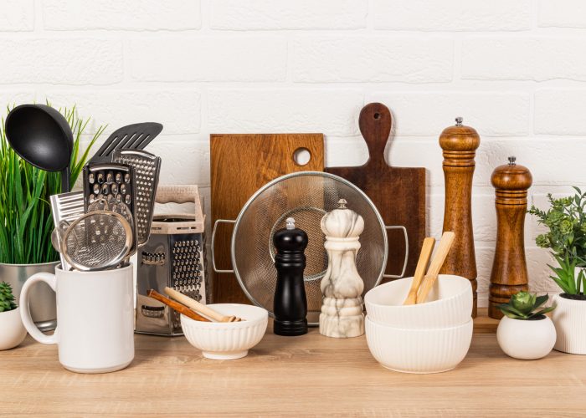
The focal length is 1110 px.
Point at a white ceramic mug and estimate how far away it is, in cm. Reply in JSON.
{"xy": [88, 318], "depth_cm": 124.9}
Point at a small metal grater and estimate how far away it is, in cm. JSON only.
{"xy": [171, 262], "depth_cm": 136.7}
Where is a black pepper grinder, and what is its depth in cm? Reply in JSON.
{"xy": [290, 281], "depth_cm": 138.9}
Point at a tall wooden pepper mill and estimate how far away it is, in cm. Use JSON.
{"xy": [460, 199], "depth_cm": 144.9}
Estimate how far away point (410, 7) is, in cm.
151.4
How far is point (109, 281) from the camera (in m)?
1.252
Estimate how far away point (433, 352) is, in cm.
124.5
